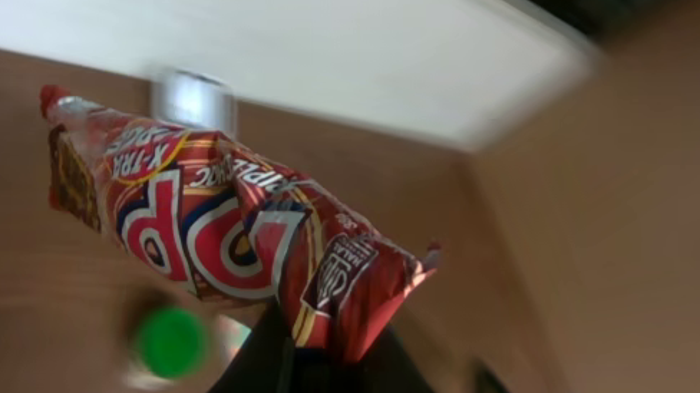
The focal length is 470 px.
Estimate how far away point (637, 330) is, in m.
0.88
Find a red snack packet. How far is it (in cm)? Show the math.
Location: (217, 214)
Edge pixels: (184, 285), (251, 152)
Span in the image = sqrt((251 - 184)^2 + (285 - 152)^2) = 149 px
Physical span ≈ 3.3 cm
Distance from the camera = focal length * physical span / span in the image = 470 * 3.3 / 149 = 10.4 cm
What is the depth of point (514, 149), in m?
1.11
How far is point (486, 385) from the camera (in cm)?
53.2
